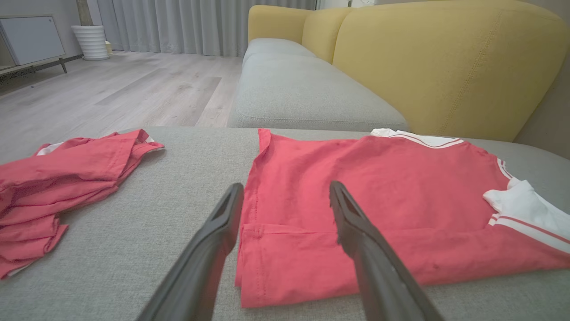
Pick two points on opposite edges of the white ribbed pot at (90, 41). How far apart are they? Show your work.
True span ≈ 27.8 cm
Opposite edges: (80, 44), (105, 39)
Span in the image = √((105 - 80)² + (44 - 39)²) = 25 px
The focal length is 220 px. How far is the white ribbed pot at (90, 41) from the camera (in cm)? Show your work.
Depth = focal length × true span / span in the image = 220 × 27.8 / 25 = 244.6 cm
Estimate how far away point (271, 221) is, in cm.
22.3
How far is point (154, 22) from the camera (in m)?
3.03
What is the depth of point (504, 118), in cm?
59.8
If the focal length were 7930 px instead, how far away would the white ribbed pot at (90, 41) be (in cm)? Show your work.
Depth = focal length × true span / span in the image = 7930 × 27.8 / 25 = 8818.2 cm
